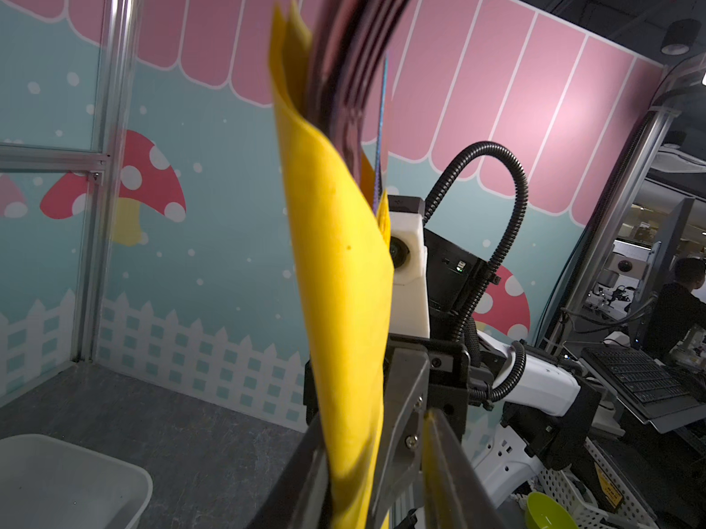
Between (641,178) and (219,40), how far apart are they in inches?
33.65

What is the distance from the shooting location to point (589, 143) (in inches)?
21.97

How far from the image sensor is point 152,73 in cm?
62.7

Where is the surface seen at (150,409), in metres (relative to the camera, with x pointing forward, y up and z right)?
(0.685, -0.284, -0.421)

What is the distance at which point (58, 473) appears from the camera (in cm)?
51.7

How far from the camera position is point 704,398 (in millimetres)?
665

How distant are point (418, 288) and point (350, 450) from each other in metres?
0.105

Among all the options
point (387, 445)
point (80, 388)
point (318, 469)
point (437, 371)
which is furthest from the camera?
point (80, 388)

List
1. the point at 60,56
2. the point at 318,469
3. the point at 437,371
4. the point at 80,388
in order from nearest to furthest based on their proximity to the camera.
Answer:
the point at 318,469 → the point at 437,371 → the point at 60,56 → the point at 80,388

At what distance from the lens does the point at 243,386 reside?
2.558ft

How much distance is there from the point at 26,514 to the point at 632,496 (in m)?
1.185

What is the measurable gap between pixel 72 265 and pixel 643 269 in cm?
116.6

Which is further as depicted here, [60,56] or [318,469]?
[60,56]

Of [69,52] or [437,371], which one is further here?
[69,52]

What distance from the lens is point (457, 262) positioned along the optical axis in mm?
240

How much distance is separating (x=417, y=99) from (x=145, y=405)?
81.5 centimetres

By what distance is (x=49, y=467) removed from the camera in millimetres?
517

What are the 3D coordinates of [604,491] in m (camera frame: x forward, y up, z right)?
(0.729, -0.534, 0.634)

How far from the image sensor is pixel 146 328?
30.33 inches

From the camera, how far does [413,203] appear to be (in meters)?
0.161

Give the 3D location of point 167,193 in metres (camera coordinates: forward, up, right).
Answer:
(0.682, 0.144, -0.392)

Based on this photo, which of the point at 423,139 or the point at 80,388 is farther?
the point at 80,388

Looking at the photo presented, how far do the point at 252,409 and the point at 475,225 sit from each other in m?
0.678
